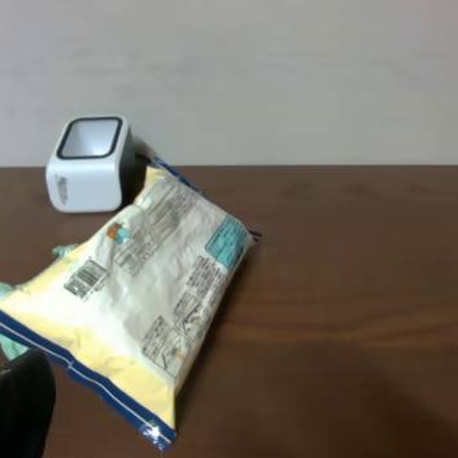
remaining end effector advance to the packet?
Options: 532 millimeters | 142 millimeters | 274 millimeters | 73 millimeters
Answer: 142 millimeters
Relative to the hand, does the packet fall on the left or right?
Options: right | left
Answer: left
